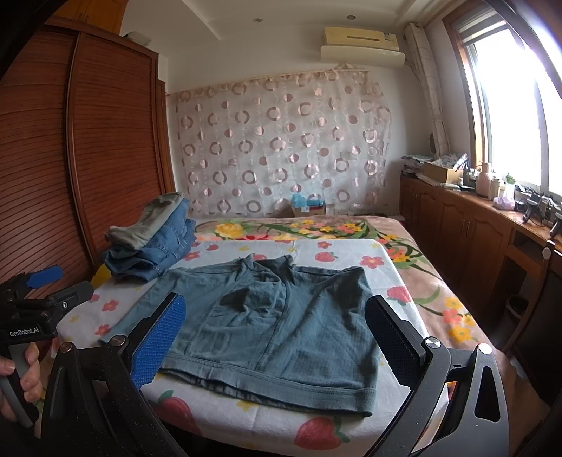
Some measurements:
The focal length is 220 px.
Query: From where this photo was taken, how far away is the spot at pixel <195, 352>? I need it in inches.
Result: 9.8 in
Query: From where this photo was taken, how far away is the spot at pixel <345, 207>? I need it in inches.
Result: 84.9 in
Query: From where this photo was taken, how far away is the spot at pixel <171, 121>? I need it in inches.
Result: 80.1 in
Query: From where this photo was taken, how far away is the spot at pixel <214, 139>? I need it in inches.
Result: 81.9 in
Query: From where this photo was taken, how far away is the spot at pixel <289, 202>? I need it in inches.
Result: 88.8 in
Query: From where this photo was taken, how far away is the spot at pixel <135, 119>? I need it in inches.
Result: 38.4 in
